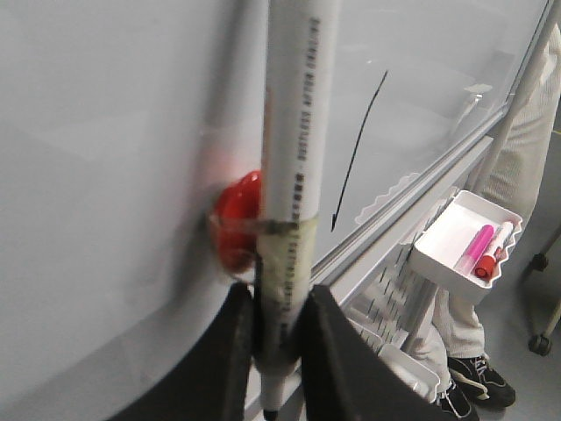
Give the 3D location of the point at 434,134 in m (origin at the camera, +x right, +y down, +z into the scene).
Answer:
(0.112, -0.043, 0.319)

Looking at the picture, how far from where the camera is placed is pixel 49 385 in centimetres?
10.0

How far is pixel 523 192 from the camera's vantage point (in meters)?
0.82

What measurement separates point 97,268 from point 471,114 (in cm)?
39.0

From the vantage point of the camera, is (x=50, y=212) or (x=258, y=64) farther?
(x=258, y=64)

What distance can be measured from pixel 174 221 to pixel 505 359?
4.739 ft

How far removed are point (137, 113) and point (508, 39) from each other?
420 mm

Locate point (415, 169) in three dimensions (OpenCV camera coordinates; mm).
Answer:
(97, -17, 315)

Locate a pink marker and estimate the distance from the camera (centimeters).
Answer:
[473, 250], 52.1 centimeters

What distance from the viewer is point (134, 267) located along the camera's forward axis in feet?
0.35

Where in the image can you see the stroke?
[355, 149]

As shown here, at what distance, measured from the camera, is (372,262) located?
316 mm

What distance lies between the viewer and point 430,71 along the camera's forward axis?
243 mm

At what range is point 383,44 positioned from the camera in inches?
6.86

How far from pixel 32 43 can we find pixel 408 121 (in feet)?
0.71

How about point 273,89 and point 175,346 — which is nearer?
point 273,89

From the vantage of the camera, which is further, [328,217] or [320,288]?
[328,217]

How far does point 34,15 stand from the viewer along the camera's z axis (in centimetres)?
6.5

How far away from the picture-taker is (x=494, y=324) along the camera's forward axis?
1409mm
